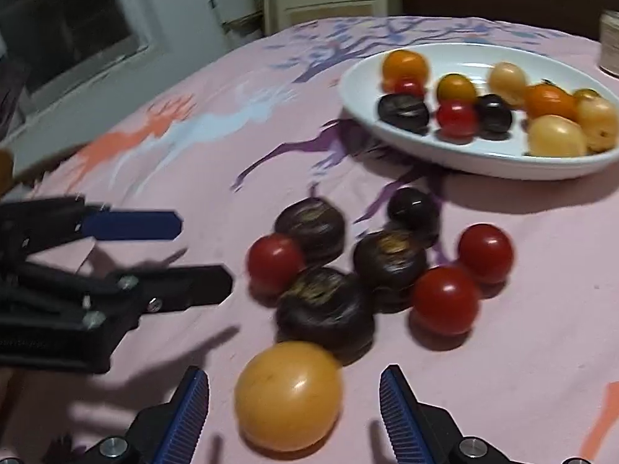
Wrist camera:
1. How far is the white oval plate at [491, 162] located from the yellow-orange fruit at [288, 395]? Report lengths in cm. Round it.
My estimate is 17 centimetres.
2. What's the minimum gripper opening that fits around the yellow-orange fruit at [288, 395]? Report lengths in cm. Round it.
4 centimetres or so.
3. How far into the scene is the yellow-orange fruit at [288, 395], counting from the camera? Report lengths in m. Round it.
The depth is 0.13 metres.
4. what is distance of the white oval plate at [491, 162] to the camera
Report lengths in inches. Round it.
Maybe 7 inches.
